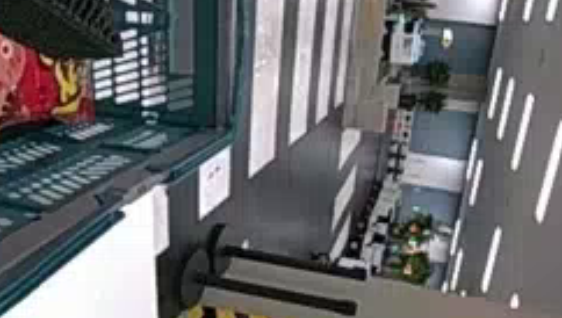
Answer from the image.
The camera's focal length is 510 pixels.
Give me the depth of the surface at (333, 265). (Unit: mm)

2845 mm

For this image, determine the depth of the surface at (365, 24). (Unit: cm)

685.3 cm

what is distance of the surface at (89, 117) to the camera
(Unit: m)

0.489 m

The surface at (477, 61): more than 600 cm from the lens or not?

yes

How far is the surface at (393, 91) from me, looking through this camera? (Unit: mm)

8102 mm

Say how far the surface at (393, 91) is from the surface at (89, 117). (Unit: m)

7.936 m

